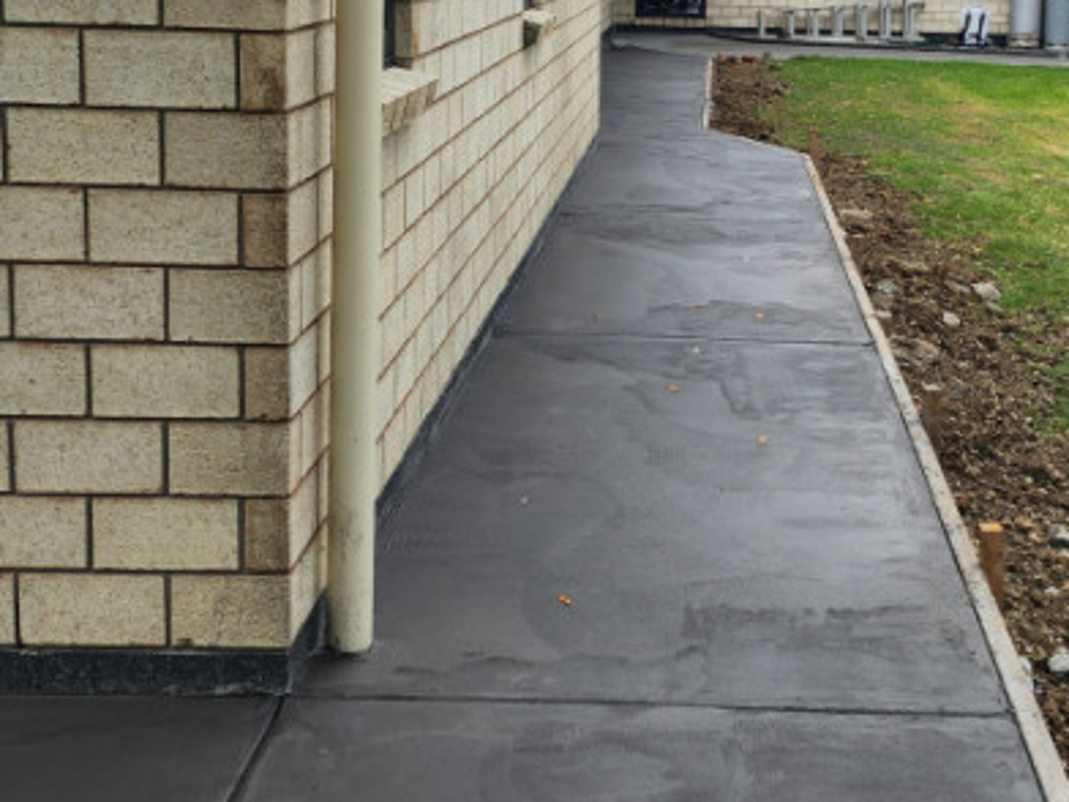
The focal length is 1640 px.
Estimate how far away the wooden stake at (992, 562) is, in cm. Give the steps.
Opposite edges: (997, 522), (997, 604)
True span ≈ 20.9 cm
Apparent span = 604 - 522 = 82 px
Depth = focal length * true span / apparent span = 1640 * 20.9 / 82 = 418.0 cm
